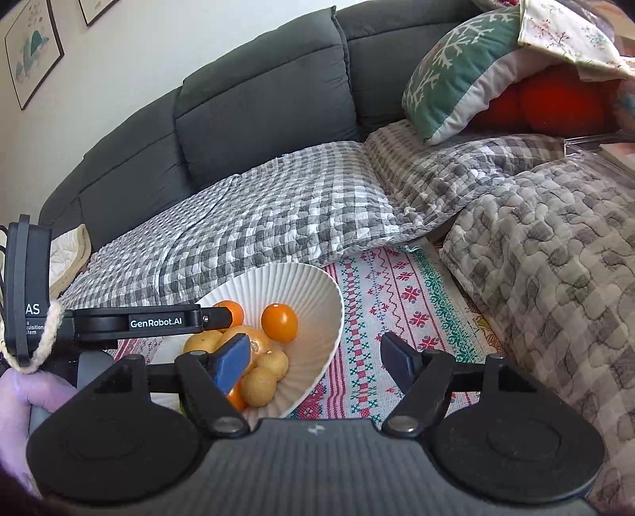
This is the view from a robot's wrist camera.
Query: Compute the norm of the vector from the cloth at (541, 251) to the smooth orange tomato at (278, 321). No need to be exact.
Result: approx. 22 cm
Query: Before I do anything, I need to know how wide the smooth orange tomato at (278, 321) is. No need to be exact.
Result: approx. 3 cm
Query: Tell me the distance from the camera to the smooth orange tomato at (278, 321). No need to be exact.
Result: approx. 26 cm
